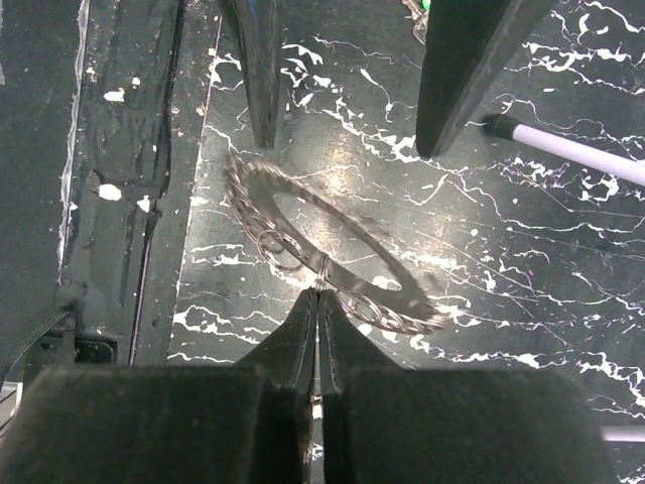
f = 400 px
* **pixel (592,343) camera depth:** 417mm
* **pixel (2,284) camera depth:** 323mm
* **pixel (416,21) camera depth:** 326mm
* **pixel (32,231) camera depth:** 318mm
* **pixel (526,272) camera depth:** 389mm
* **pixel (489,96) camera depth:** 348mm
